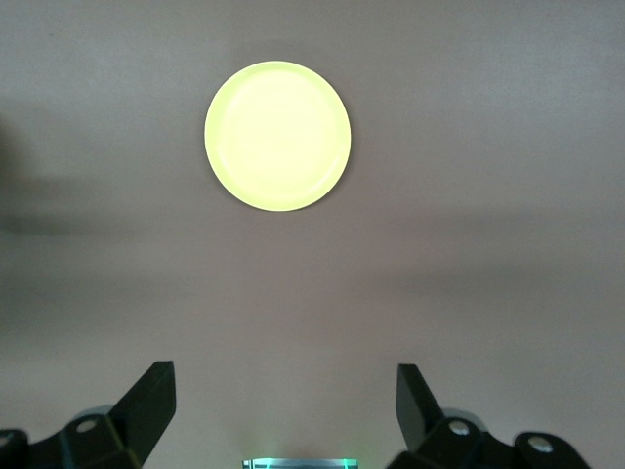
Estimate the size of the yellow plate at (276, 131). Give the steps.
Physical size ≈ 18.6 cm
Edge pixels: (277, 62), (277, 210)
Apparent size = 210 - 62 = 148 px
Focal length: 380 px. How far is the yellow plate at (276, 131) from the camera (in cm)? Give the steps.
Distance from the camera = focal length · physical size / apparent size = 380 · 18.6 / 148 = 47.8 cm
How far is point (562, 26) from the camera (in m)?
0.458
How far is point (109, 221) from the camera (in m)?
0.523
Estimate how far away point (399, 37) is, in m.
0.464
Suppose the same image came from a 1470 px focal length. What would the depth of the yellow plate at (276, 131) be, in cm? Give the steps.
Distance from the camera = focal length · physical size / apparent size = 1470 · 18.6 / 148 = 184.7 cm
